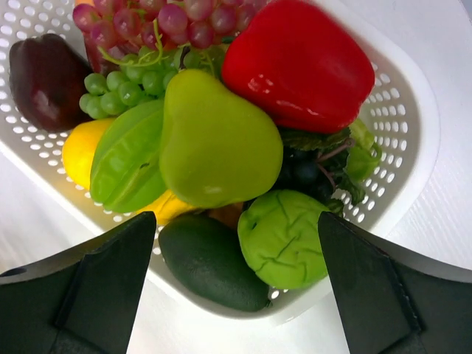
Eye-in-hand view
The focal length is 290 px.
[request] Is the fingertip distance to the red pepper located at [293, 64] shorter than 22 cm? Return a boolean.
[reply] True
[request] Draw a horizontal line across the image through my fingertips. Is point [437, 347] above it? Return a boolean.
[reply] False
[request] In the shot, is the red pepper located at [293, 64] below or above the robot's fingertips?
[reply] Above
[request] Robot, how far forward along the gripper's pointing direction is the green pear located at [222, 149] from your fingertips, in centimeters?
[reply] 3.4 cm
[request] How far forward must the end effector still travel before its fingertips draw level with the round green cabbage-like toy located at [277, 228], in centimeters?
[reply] 1.2 cm
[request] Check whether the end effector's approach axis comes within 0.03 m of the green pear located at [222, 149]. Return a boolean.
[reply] True
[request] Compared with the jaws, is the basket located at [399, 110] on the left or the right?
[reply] Right
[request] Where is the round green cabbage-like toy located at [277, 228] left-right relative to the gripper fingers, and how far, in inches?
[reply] 1.0 in to the right
